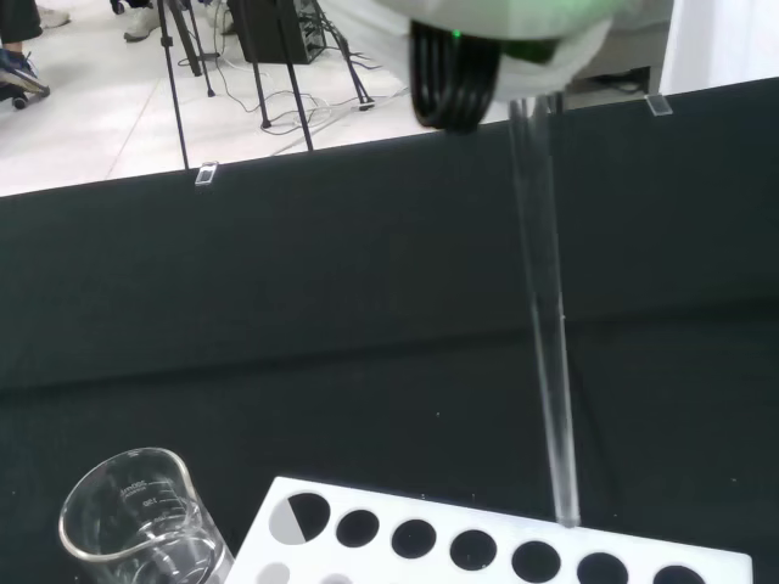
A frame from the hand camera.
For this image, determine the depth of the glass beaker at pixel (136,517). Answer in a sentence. Seen from the camera, the glass beaker at pixel (136,517) lies at a depth of 43.4 centimeters.
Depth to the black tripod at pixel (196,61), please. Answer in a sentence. Measured from the camera, the black tripod at pixel (196,61) is 291.9 centimeters away.
